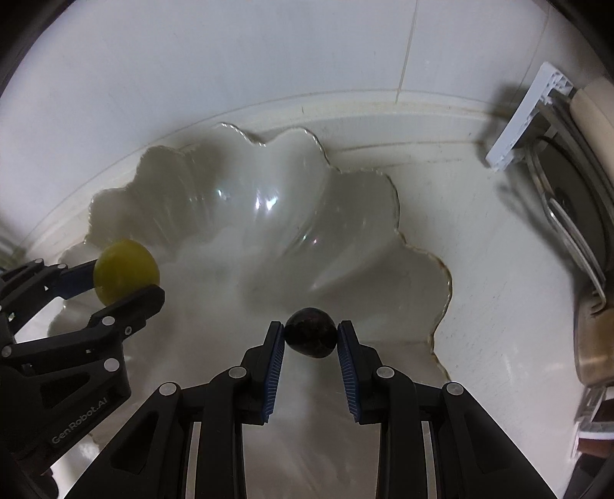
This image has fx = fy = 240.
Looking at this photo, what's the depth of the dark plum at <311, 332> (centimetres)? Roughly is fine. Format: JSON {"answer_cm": 11}
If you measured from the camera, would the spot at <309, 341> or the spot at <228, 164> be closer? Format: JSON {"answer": "spot at <309, 341>"}
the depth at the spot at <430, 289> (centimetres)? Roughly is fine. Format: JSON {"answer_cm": 11}
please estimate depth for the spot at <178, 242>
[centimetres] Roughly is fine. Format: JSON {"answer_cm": 17}
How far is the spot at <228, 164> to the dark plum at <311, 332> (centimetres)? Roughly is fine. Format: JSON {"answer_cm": 13}
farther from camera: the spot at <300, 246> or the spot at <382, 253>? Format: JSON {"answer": "spot at <300, 246>"}
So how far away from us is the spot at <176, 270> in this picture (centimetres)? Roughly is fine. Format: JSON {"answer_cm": 17}
